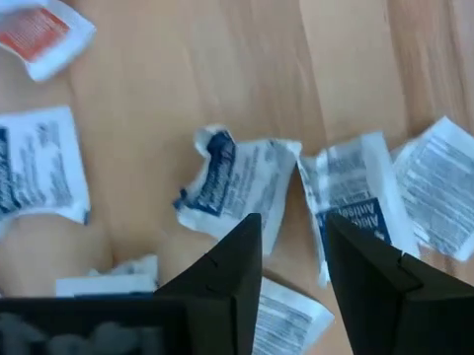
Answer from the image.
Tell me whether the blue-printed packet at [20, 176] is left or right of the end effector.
Left.
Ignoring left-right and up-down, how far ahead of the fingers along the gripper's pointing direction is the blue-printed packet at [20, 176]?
1.3 centimetres.
